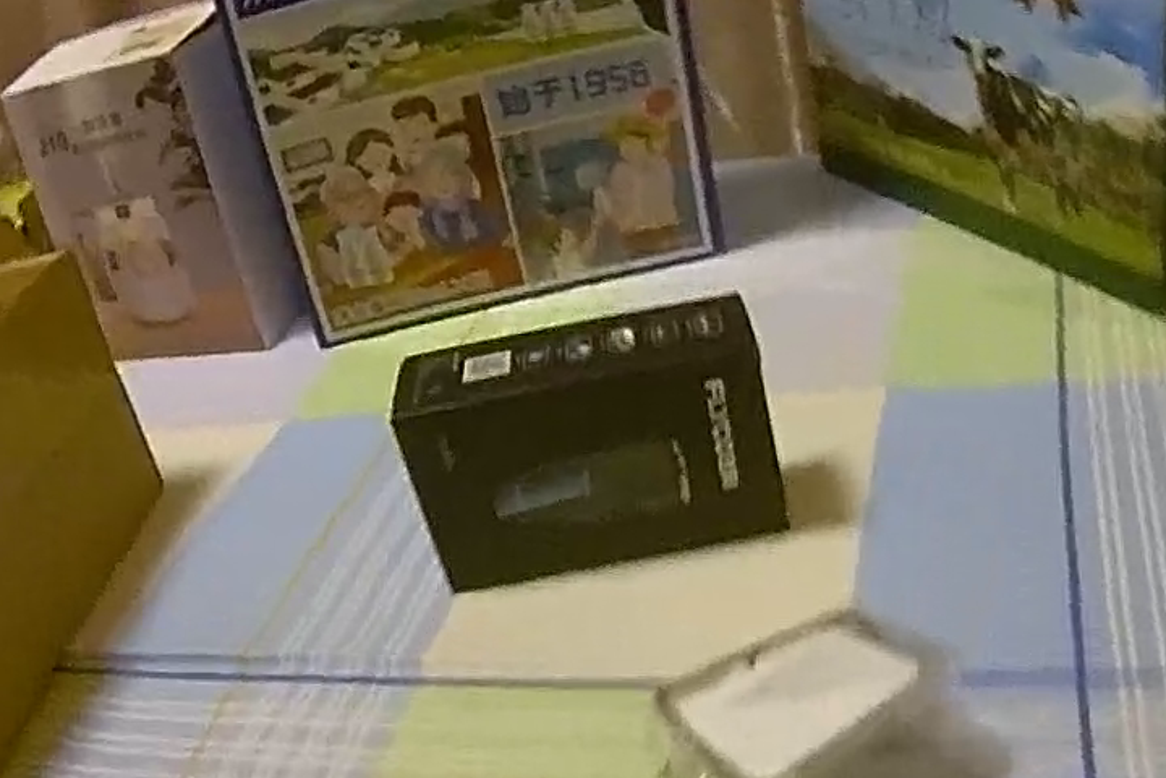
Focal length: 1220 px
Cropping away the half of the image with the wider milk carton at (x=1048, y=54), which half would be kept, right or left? Left.
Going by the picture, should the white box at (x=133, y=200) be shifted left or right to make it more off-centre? Left.
